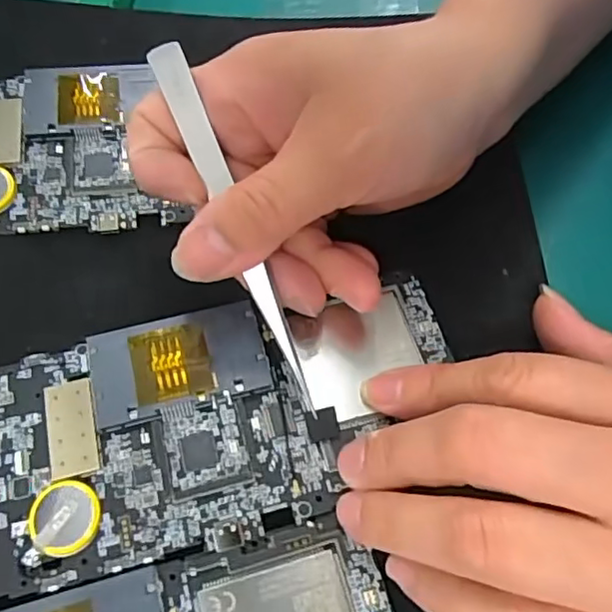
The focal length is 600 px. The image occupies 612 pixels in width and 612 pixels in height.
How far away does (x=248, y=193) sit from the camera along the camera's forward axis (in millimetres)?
168

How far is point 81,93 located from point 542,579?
231 millimetres

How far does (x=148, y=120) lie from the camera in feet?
0.604

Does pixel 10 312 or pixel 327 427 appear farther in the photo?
pixel 10 312

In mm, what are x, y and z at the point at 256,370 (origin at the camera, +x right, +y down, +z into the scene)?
(-17, 21, 198)

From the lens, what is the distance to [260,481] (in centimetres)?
18.7

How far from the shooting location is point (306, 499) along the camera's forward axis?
186 millimetres

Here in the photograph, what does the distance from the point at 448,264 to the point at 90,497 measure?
0.148m

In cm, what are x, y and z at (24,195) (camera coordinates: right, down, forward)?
(-11.1, -4.4, 22.8)

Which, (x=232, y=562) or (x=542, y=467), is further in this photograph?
(x=232, y=562)

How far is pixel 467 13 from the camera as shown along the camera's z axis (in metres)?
0.188

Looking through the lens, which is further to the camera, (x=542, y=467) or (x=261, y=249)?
(x=261, y=249)

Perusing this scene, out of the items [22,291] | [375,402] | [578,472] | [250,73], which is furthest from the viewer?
[22,291]

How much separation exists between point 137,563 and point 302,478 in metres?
0.053

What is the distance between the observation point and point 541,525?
141 millimetres

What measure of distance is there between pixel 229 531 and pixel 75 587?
0.045 metres

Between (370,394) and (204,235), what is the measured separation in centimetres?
7.4

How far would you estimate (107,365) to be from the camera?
19.6 centimetres

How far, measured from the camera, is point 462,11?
0.188 meters

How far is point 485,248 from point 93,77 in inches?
6.91

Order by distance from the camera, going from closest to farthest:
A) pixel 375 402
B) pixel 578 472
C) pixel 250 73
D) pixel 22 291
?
pixel 578 472 → pixel 250 73 → pixel 375 402 → pixel 22 291

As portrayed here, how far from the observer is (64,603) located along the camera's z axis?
0.167 m

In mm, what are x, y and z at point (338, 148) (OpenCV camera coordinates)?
(9, -44, 166)
